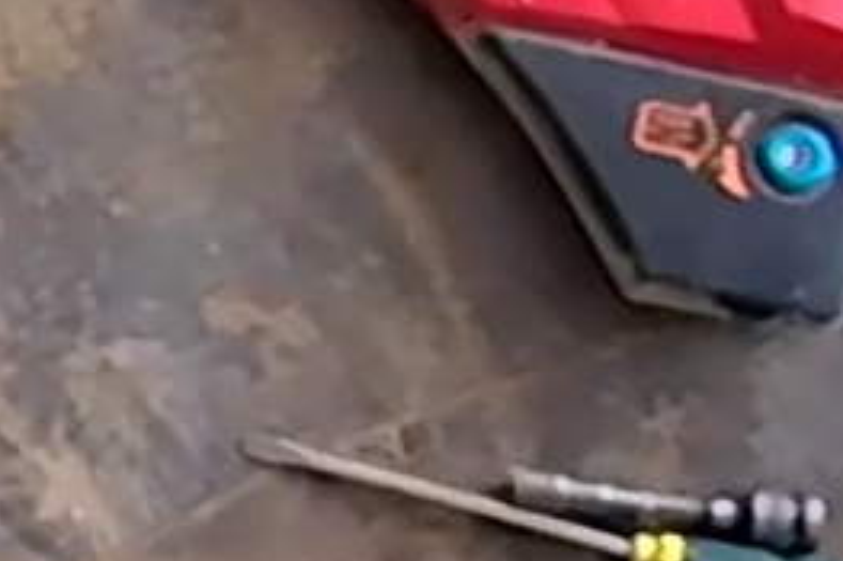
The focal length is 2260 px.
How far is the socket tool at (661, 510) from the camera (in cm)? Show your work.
Opposite edges: (503, 496), (826, 523)
Physical span across the line of sight ≈ 11.7 cm
Span in pixels = sqrt((826 - 503)^2 + (523 - 496)^2) = 324 px
Distance = focal length * physical span / span in pixels = 2260 * 11.7 / 324 = 81.6 cm
